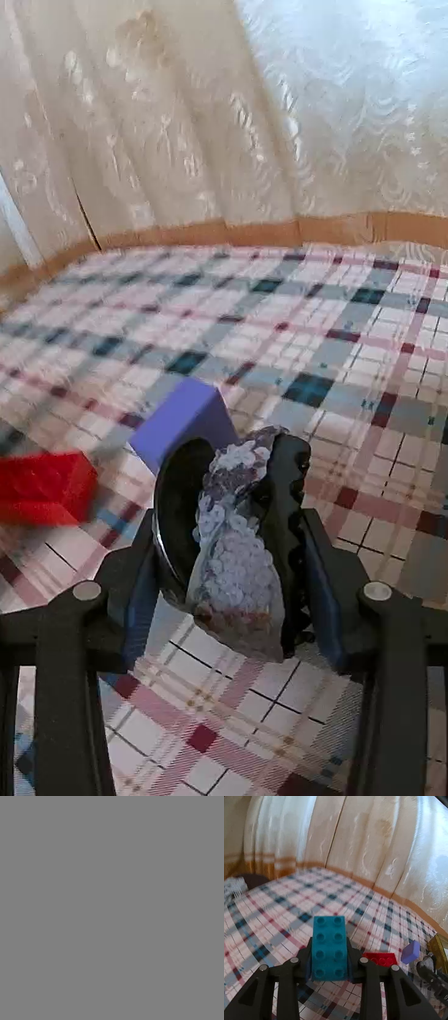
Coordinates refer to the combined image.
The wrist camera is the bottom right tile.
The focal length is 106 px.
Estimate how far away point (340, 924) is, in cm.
10.3
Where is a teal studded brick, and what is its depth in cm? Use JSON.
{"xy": [329, 947], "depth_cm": 9.4}
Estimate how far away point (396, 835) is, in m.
0.22
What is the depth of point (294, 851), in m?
0.46
